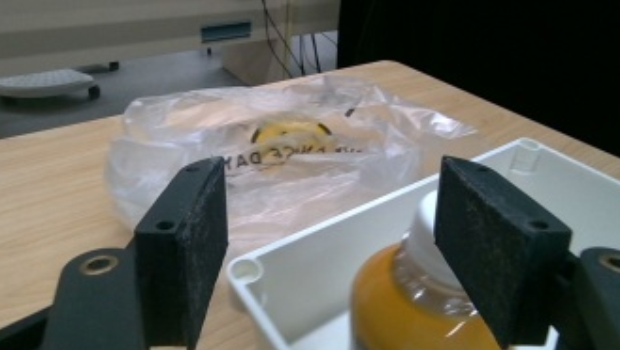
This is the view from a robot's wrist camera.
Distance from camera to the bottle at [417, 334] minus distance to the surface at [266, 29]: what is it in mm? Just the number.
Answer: -1508
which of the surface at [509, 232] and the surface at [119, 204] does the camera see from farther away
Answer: surface at [119, 204]
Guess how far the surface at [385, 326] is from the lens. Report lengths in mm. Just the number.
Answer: 138
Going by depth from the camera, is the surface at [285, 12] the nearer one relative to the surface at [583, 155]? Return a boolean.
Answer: False
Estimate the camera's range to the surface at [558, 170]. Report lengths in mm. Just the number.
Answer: 348
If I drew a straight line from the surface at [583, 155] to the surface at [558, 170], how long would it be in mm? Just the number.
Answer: 218
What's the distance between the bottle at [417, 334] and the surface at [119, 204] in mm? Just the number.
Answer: 207
